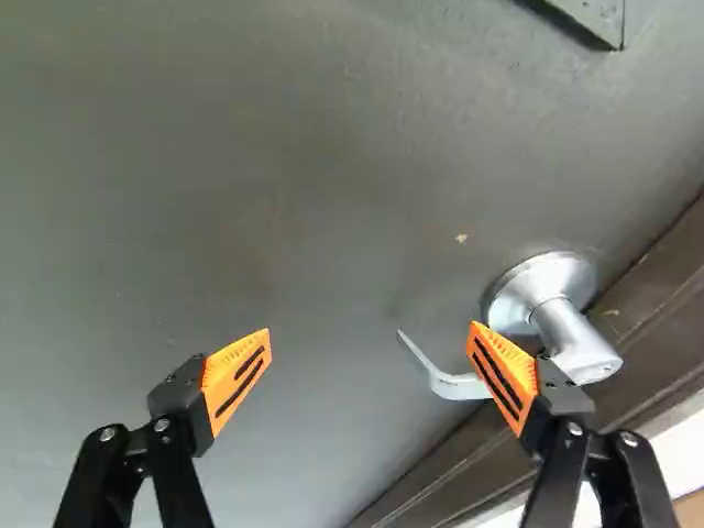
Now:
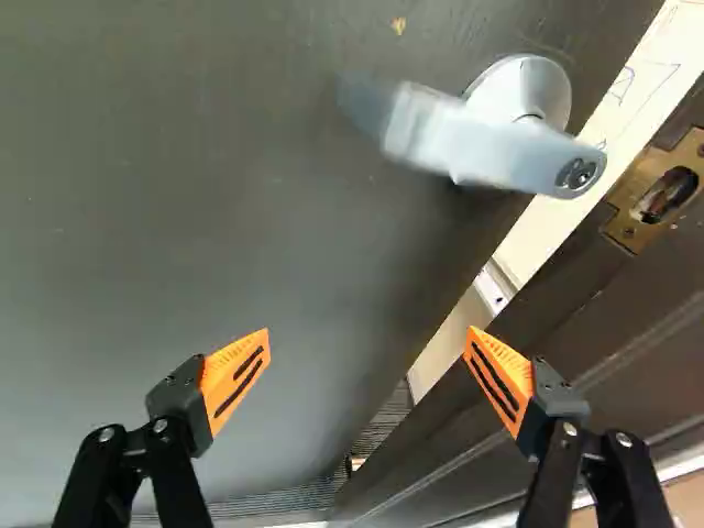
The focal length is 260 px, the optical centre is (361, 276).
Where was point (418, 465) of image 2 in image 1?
[421, 477]
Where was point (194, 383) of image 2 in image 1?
on the gripper
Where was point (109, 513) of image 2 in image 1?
on the gripper
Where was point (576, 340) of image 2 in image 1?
hidden
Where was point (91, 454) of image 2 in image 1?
on the gripper
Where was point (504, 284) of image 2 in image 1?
hidden
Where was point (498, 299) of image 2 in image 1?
hidden
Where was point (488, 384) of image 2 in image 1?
on the gripper
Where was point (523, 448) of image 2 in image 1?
on the gripper
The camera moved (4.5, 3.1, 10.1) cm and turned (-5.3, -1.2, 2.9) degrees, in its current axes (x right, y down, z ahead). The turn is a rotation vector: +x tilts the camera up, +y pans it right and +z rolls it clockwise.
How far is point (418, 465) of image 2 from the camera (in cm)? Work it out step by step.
In image 1: (421, 477)
Lens distortion: small
With the camera's turn undone = (421, 477) rotated by (5.3, 1.2, -2.9) degrees = (432, 439)
Disparity in y = 439 - 465 = -26 px
Pixels from centre = 439 - 276 = 163 px
Depth = (focal length × move down - pixels from centre × move ahead) / disparity = (260 × 3.1 - 163 × 10.1) / (-26) = (806 - 1646.3) / (-26) = -840.3 / (-26) = 32.3 cm
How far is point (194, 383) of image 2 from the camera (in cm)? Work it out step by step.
In image 1: it moves with the camera, so can't triangulate
Estimated depth ≈ 11.8 cm
